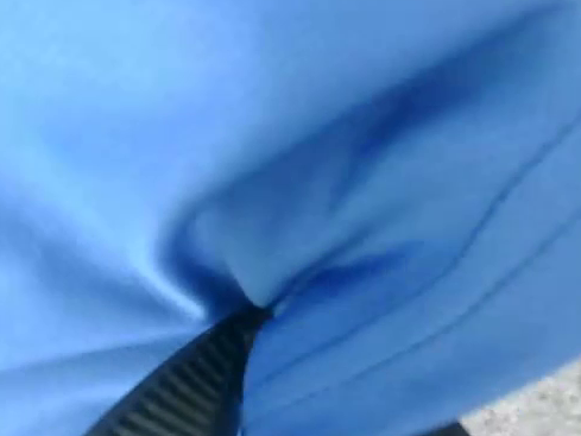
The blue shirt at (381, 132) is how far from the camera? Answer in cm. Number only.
9.6
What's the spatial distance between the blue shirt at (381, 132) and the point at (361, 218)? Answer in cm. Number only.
1.8
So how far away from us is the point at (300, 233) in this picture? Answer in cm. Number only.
10.9
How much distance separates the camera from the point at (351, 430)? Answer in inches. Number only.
3.6
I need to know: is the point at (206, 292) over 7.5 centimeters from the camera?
yes
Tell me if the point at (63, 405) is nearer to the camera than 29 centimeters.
yes
